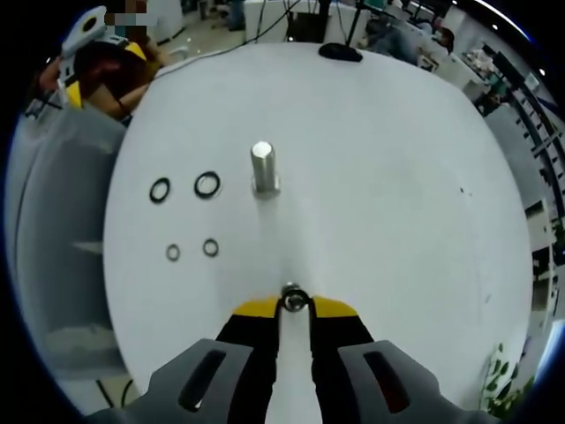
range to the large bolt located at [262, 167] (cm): 15
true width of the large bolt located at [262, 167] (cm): 2
